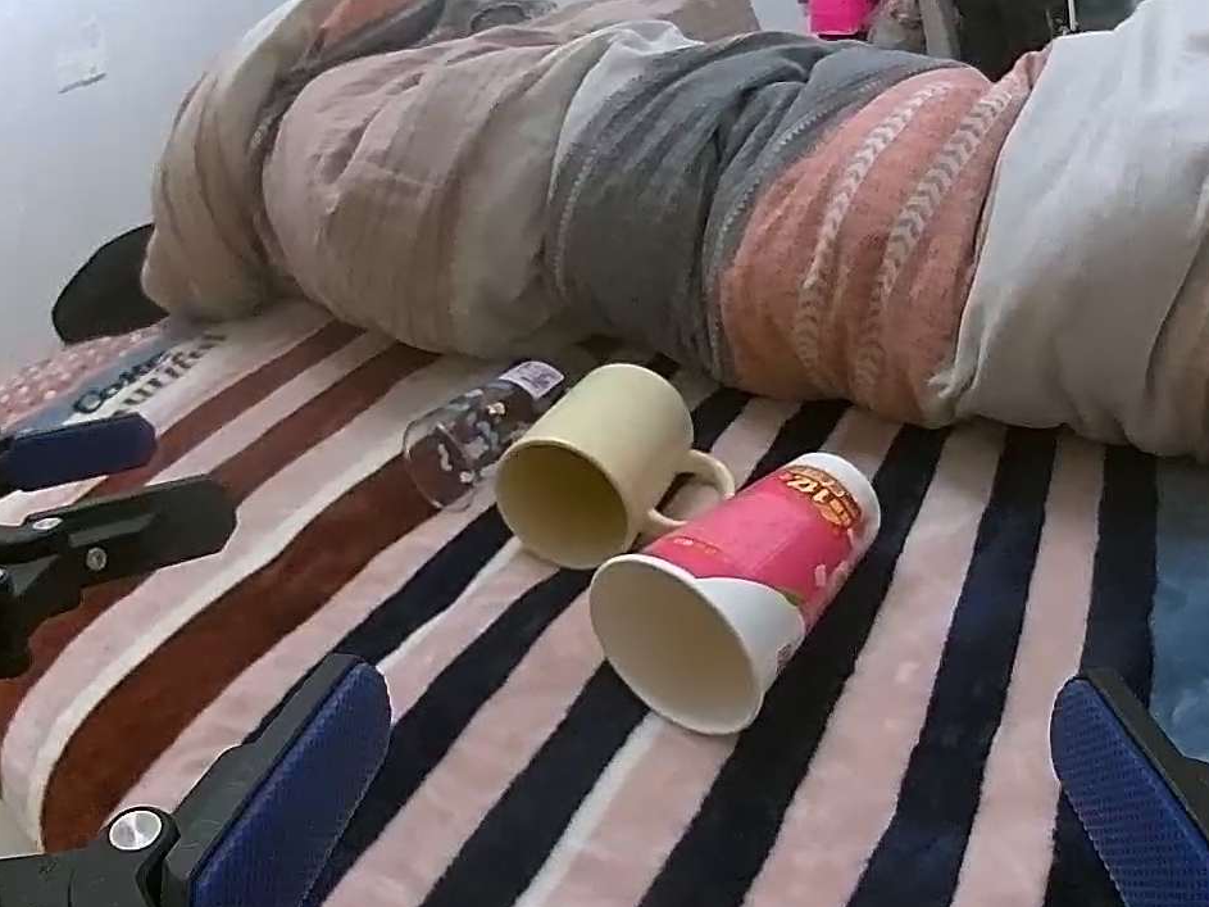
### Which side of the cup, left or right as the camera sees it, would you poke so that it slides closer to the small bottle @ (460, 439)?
Right

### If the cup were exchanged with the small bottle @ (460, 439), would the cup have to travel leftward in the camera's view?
Yes

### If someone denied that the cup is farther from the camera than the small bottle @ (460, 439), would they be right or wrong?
Right

